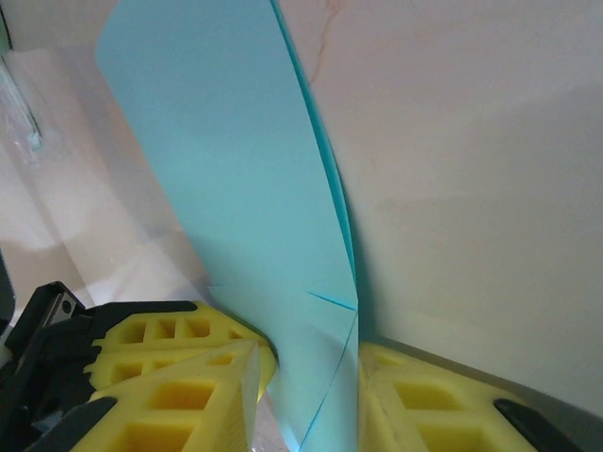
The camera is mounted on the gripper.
1. How far back from the lens is the surface at (x=421, y=111)?
It's about 0.062 m away.
2. What's the distance from my viewpoint to the surface at (x=161, y=307)?
Looks like 0.154 m.
3. Is the surface at (x=130, y=150) nearer to the camera than the surface at (x=347, y=42), or the other way round?
The surface at (x=347, y=42) is closest.
